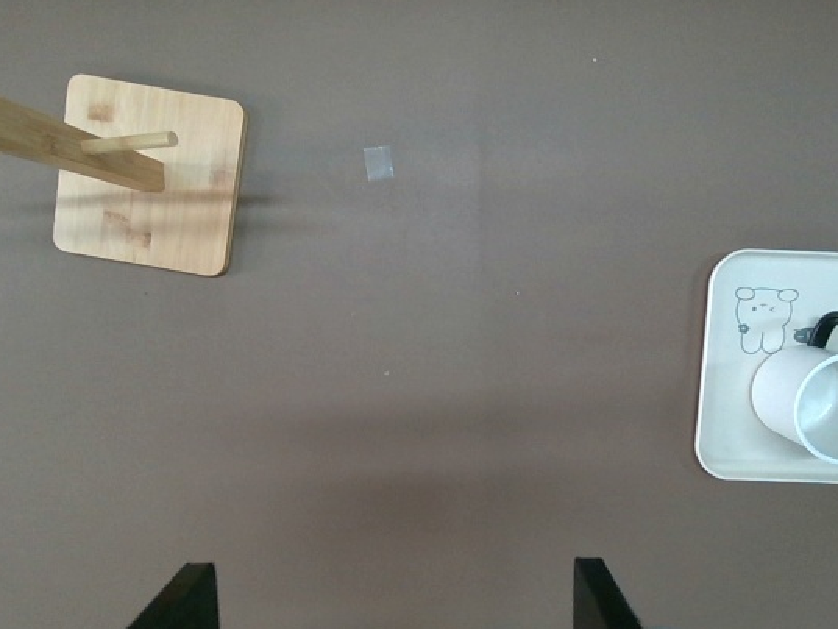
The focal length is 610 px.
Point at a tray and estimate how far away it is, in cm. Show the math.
Position in the image: (791, 287)
Opposite edges: (812, 480), (820, 253)
Apparent size = √((820 − 812)² + (480 − 253)²) = 227 px
Actual size ≈ 21.8 cm
Distance = focal length × actual size ÷ apparent size = 610 × 21.8 ÷ 227 = 58.6 cm
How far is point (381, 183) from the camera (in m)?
0.556
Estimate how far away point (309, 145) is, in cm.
55.3
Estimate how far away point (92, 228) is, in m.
0.555
